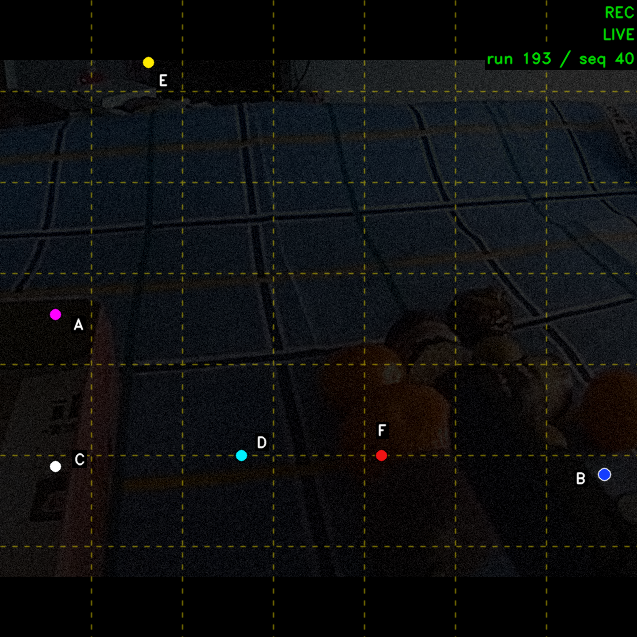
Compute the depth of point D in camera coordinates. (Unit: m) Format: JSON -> {"answer_m": 0.254}
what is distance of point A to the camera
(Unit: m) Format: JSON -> {"answer_m": 0.268}
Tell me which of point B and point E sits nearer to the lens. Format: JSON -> {"answer": "point B"}
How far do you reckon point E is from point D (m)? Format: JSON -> {"answer_m": 2.207}
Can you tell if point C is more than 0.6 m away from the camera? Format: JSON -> {"answer": false}
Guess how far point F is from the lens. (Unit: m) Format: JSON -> {"answer_m": 0.222}
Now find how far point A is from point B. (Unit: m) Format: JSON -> {"answer_m": 0.266}
